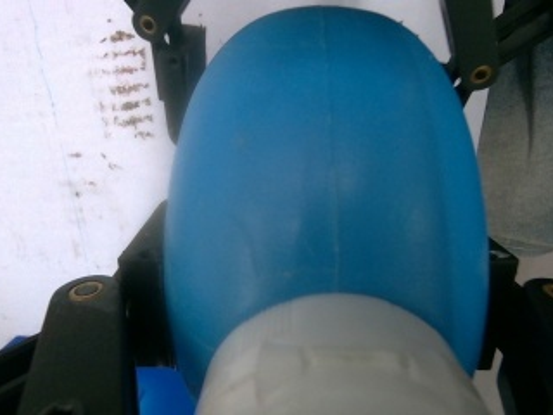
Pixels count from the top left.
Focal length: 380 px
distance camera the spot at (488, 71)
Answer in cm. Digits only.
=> 9.3
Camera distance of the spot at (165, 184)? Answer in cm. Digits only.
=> 27.9
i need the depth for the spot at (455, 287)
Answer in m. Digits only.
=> 0.066
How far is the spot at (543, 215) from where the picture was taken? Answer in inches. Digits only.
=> 13.5
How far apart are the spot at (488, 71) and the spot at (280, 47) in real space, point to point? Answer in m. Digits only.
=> 0.055
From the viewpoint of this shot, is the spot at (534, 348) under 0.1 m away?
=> yes
